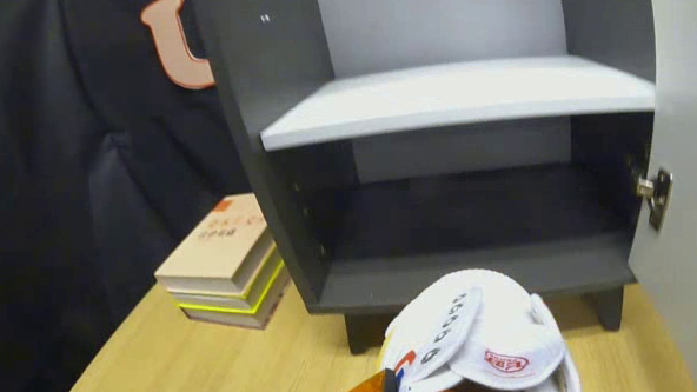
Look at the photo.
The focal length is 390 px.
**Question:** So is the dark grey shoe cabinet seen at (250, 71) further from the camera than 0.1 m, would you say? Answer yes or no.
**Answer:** yes

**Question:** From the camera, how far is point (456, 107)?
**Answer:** 0.270 m

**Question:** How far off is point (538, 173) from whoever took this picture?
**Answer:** 0.499 m

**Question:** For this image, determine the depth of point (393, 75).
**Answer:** 0.469 m

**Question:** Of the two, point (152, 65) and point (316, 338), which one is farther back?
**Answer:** point (152, 65)

